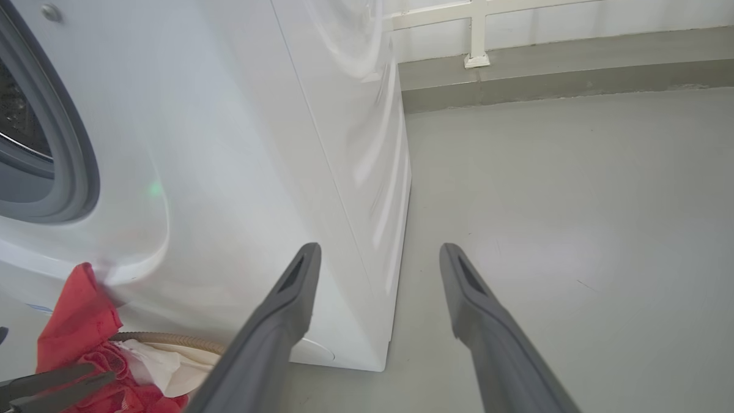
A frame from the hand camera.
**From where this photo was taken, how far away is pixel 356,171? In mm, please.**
296

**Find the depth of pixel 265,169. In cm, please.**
17.6

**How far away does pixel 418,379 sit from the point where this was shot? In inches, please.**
16.0

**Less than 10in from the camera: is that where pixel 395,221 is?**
Nope.

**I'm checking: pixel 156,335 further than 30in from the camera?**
Nope.

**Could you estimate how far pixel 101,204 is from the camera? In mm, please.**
266

